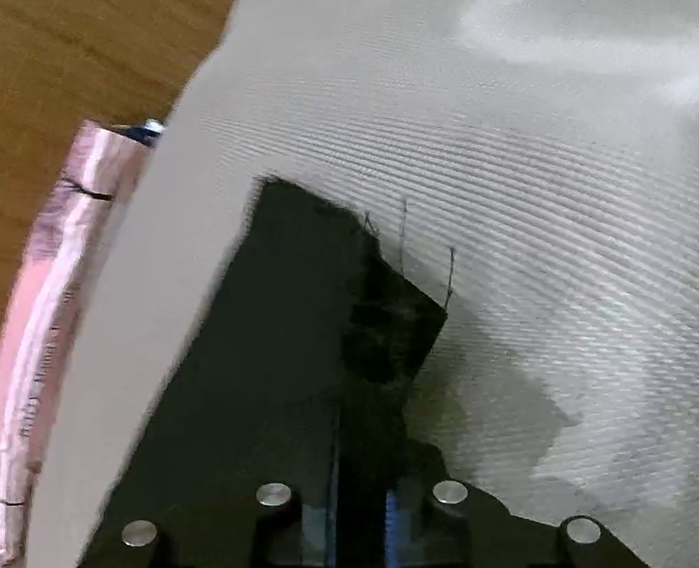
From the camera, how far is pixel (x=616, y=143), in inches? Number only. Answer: 5.0
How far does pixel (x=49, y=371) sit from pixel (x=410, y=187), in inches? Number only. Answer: 24.3
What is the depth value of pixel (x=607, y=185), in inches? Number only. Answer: 4.8
